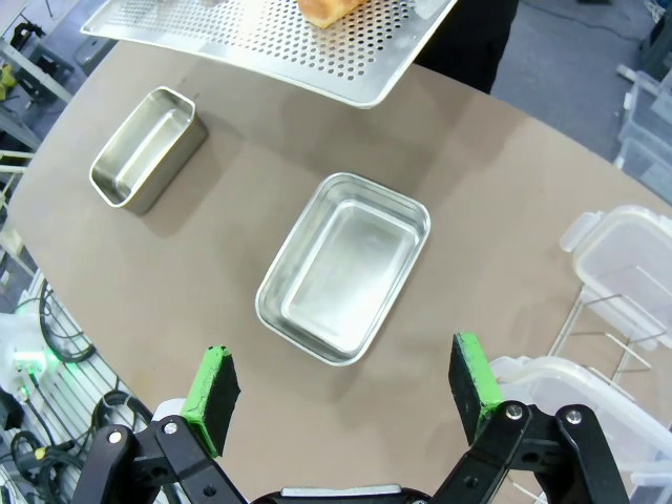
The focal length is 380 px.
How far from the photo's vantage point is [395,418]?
383mm

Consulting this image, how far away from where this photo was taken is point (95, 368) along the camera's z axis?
619 mm

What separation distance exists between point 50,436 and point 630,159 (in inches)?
79.35

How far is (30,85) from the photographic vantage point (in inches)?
77.89

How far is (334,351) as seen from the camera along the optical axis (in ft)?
1.345

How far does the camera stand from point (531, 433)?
0.277ft

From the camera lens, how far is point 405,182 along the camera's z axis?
0.447 metres

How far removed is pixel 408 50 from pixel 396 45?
0.44 inches

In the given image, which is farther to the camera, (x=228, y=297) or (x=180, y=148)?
(x=180, y=148)

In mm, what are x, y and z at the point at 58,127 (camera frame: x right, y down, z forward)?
(-605, -286, 641)

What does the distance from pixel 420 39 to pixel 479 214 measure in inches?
9.37

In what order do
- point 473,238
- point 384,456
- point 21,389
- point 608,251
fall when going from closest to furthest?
point 608,251
point 384,456
point 473,238
point 21,389

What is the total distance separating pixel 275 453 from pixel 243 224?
0.930 feet

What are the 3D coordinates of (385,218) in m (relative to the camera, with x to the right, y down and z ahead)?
(0.058, -0.046, 0.440)

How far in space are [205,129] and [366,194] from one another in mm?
265

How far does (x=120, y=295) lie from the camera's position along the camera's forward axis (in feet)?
1.618

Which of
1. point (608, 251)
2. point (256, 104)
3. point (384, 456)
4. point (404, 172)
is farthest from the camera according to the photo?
point (256, 104)

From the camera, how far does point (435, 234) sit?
425 mm

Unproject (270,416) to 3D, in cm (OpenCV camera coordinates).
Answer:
(-7.6, 18.1, 41.1)

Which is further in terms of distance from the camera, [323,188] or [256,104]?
[256,104]

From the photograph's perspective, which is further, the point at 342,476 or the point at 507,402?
the point at 342,476

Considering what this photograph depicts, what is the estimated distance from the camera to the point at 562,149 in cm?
41.6

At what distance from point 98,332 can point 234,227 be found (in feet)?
0.889
